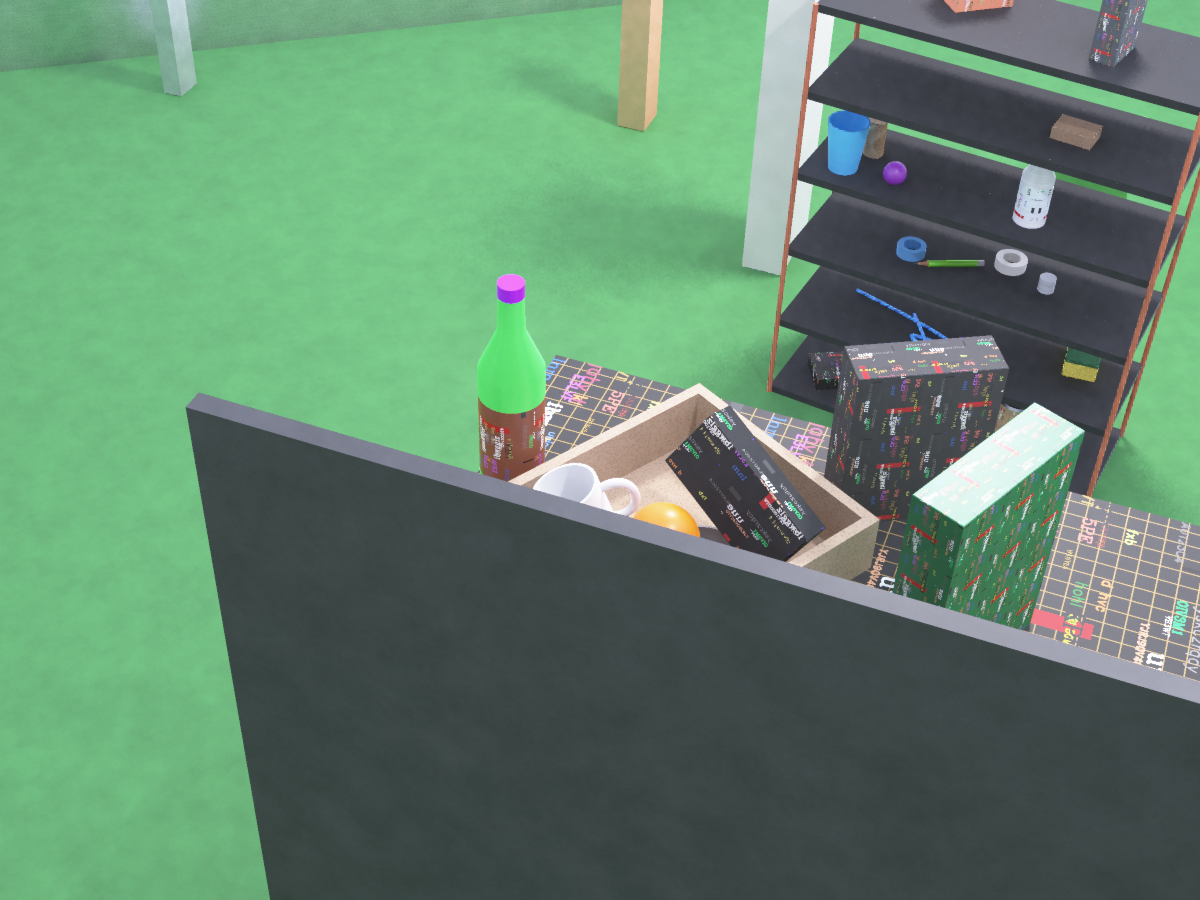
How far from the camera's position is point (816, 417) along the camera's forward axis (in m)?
3.223

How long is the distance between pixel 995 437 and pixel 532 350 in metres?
0.510

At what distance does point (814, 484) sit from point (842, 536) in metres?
0.091

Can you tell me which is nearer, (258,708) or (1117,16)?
(258,708)

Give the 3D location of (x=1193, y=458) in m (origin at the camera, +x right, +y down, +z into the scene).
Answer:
(1.097, 0.016, 3.165)

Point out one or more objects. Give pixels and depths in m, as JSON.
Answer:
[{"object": "box", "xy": [910, 416], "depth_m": 1.898}]

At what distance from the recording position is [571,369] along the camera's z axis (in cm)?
219.9

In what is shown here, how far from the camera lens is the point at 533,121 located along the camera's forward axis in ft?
13.119

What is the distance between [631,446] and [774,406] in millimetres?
1260

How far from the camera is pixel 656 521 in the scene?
6.039ft

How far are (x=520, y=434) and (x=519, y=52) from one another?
2.520m

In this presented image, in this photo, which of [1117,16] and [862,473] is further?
[1117,16]

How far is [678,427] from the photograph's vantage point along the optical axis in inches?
81.23

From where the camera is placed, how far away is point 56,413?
3.169 metres

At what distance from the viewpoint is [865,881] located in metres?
1.414

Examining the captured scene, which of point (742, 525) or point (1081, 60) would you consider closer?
point (742, 525)

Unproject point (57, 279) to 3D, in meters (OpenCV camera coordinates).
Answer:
(-1.103, -0.347, 3.481)

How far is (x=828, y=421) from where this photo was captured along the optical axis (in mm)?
3215
